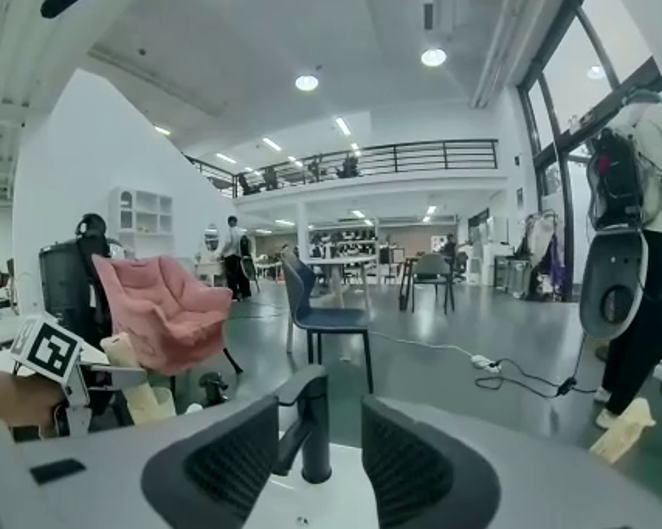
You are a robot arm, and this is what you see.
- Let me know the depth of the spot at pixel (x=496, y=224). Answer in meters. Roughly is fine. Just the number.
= 5.0
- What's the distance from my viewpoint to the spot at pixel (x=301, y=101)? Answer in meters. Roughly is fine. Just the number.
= 6.1
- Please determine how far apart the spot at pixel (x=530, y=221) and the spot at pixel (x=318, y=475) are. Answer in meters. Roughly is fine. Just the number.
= 5.1
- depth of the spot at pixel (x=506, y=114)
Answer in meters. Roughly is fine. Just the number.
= 4.2
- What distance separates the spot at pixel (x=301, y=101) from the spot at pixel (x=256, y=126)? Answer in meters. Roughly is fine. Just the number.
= 1.9
